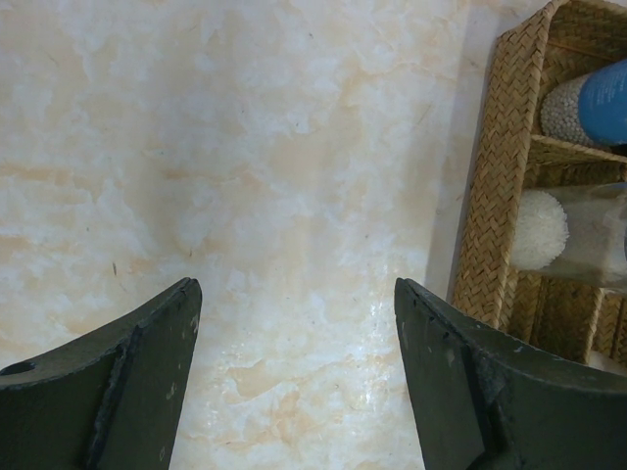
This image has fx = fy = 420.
Say the depth of the spot at pixel (494,417).
Answer: That's 8 cm.
In this image, which is closer: the spot at pixel (71,194) or the spot at pixel (586,369)?
Answer: Closer: the spot at pixel (586,369)
In this picture, how far from the camera is the spot at pixel (65,299)?
Answer: Somewhere near 30 cm.
How far is the spot at pixel (556,371) from the spot at pixel (601,34)?
Answer: They're about 37 cm apart.
Measure how far the spot at pixel (586,369) and the spot at pixel (381,85) are from each other.
Answer: The distance is about 30 cm.
What's the z-distance of the spot at pixel (556,371) from the camera?
Answer: It's roughly 7 cm from the lens.
Guess how far the spot at pixel (601,34) is from the lens.
Answer: I'd say 34 cm.
Is the spot at pixel (381,85) less than 23 cm away from where the picture was taken?
Answer: no
